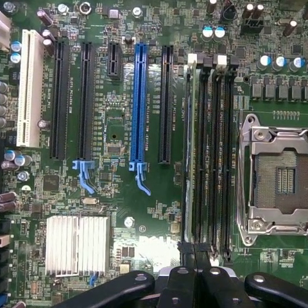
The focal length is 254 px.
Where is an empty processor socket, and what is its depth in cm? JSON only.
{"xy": [287, 176], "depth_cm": 19.8}
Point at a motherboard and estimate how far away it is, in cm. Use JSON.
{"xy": [105, 212], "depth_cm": 19.6}
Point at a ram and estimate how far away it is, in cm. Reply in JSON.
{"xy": [194, 155], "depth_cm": 19.8}
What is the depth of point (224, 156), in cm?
19.8
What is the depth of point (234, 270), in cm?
19.7
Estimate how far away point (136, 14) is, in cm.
20.0
